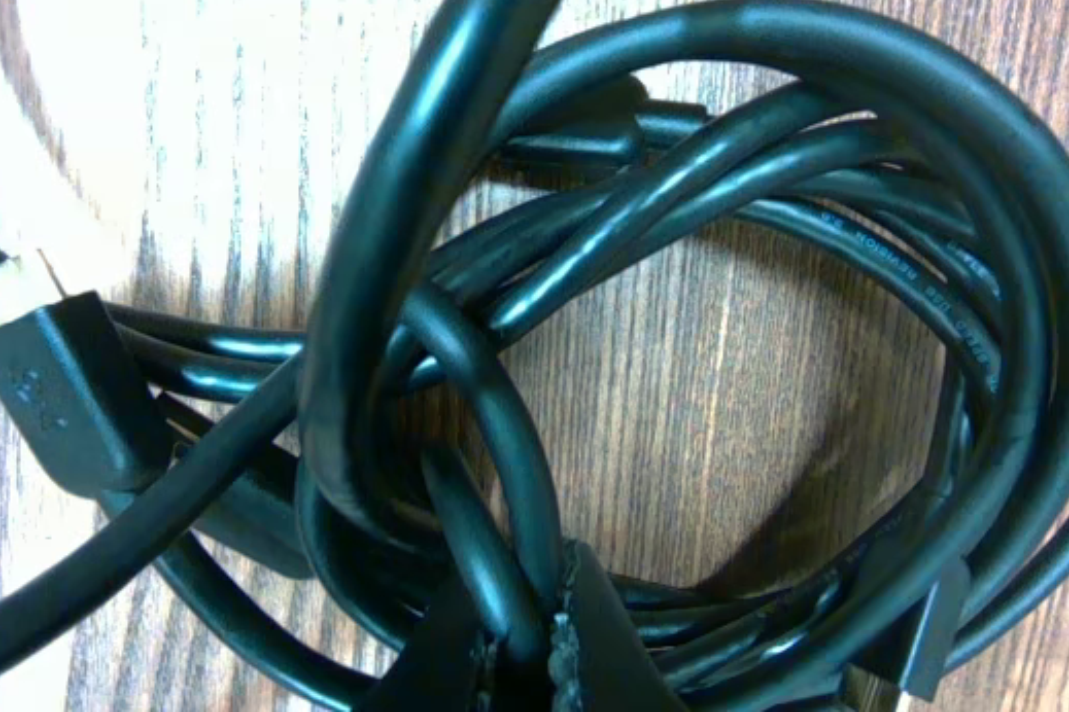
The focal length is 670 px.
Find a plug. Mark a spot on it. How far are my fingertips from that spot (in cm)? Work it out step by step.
Where the fingertips would meet: pixel (524, 579), depth ≈ 9.5 cm
Plug: pixel (50, 354), depth ≈ 8.1 cm
Ahead = object depth - fingertip depth = 8.1 - 9.5 = -1.4 cm
Right of the fingertips ≈ -5.8 cm
Down from the fingertips ≈ -3.2 cm
Total distance = √(ahead² + right² + down²) = √((-1.4)² + (-5.8)² + (-3.2)²) = 6.8 cm
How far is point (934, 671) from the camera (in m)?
0.099
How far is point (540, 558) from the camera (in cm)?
8.0
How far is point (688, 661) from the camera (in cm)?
10.7
